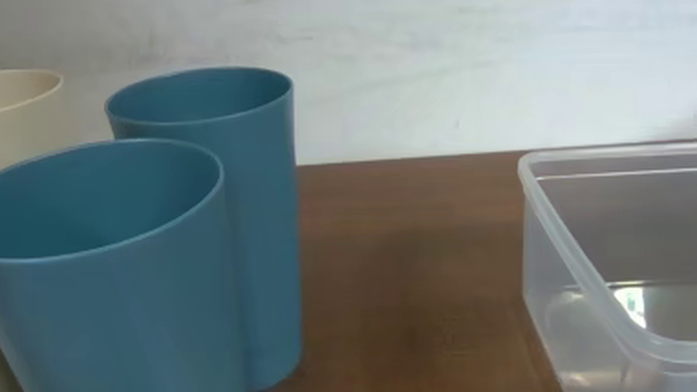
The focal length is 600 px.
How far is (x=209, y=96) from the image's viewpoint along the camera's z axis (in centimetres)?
34.2

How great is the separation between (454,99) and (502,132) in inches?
2.56

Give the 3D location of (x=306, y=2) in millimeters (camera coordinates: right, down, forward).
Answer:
(-40, -183, 581)

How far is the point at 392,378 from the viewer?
34.2 cm

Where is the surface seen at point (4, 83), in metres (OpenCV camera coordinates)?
(-0.222, -0.072, 0.386)

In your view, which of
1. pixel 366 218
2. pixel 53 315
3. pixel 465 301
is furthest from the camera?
pixel 366 218

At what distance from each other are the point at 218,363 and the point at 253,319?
103mm

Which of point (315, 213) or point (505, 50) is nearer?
point (315, 213)

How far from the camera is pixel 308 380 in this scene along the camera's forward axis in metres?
0.344

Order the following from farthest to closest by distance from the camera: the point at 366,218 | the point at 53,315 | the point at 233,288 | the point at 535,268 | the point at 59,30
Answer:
the point at 59,30 → the point at 366,218 → the point at 535,268 → the point at 233,288 → the point at 53,315

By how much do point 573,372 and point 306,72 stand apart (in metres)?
0.402

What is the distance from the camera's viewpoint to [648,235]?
0.389 meters

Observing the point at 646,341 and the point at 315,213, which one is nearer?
the point at 646,341

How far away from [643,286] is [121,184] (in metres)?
0.342

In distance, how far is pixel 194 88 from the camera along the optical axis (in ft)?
1.118

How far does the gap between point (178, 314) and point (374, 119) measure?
467 mm

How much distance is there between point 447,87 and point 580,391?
38.1cm

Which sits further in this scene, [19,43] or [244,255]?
[19,43]

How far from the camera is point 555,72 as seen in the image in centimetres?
61.8

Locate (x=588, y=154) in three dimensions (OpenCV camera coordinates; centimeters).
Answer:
(14.6, -2.5, 36.6)

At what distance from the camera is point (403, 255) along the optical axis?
46.2cm

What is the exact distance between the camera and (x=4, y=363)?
0.878 ft

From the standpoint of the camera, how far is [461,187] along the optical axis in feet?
1.857
